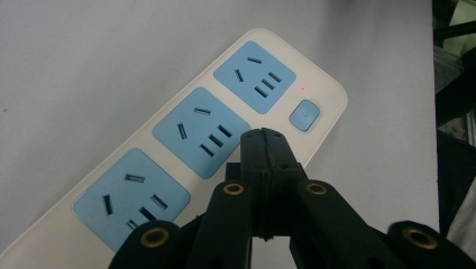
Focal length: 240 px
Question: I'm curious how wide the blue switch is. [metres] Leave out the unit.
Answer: 0.011

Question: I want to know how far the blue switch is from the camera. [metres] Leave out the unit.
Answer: 0.125

